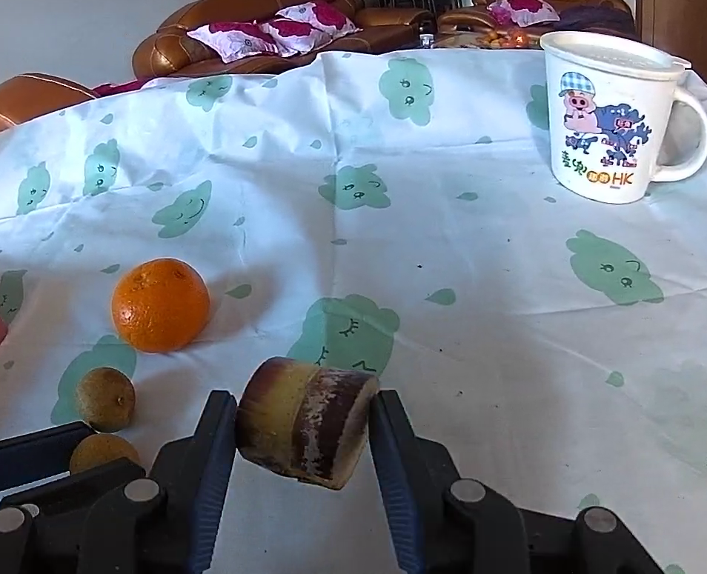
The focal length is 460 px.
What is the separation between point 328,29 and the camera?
8.716 feet

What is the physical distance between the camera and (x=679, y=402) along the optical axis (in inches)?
5.89

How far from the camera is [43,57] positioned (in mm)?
1834

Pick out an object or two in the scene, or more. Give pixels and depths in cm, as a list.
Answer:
- tablecloth [517, 310]: 20.0 cm
- sugarcane chunk [306, 429]: 10.7 cm

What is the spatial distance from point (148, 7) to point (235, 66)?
972 mm

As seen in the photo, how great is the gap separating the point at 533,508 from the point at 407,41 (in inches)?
131.94

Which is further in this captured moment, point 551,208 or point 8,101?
point 8,101

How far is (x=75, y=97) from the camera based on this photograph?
1.10 meters

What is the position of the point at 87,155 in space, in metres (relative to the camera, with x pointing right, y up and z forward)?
(-0.253, 0.129, 0.370)

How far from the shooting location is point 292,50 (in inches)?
93.53

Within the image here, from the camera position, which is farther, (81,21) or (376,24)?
(376,24)

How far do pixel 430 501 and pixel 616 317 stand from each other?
16.0 cm

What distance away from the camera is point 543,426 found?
15.4 cm

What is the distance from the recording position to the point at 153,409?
0.576 feet

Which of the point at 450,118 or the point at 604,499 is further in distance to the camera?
the point at 450,118

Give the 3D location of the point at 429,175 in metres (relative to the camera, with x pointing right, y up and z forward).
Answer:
(0.053, 0.077, 0.306)

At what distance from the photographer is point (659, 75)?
19.9 cm

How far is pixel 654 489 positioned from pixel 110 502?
0.17m
